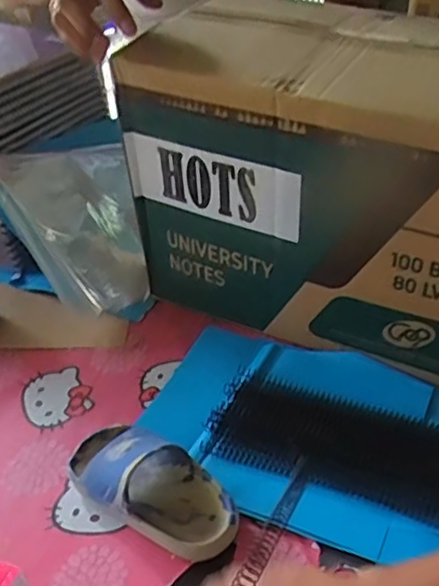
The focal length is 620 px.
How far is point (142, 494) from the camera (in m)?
0.541
